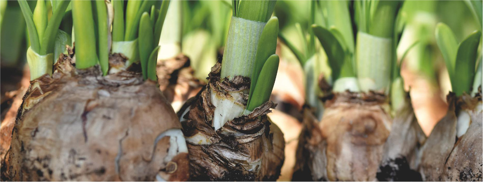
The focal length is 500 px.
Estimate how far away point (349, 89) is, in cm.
20.5
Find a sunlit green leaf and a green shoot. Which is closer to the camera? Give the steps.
Sunlit green leaf: pixel (465, 64), depth ~ 18.3 cm
Green shoot: pixel (264, 51), depth ~ 15.9 cm
Depths: 15.9 < 18.3
Closer to the camera: green shoot
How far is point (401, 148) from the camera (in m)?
0.194
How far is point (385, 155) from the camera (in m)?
0.193
